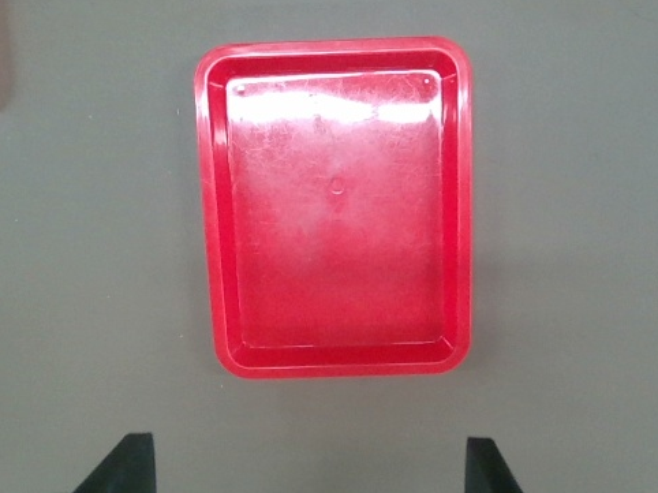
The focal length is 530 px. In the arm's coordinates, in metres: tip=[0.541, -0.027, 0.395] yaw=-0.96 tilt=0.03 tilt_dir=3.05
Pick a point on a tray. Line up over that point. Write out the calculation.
Tray: pixel (335, 213)
Spot straight below the gripper: (343, 260)
Gap right in the picture ≈ -0.008 m
Gap up in the picture ≈ 0.050 m
Picture right, in the arm's axes = (cos(yaw), sin(yaw)) = (cos(-0.96), sin(-0.96)) = (0.574, -0.819)
Picture up, in the arm's axes = (-sin(yaw), cos(yaw)) = (0.819, 0.574)
Move = gap right * picture right + gap up * picture up = -0.008 * (0.574, -0.819) + 0.050 * (0.819, 0.574) = (0.036, 0.035) m
Target = tip + move = (0.541, -0.027) + (0.036, 0.035) = (0.577, 0.008) m
Length of the move = sqrt(0.036^2 + 0.035^2) = 0.050 m
Already lined up (within 0.02 m)? 0.050 >= 0.02, so no
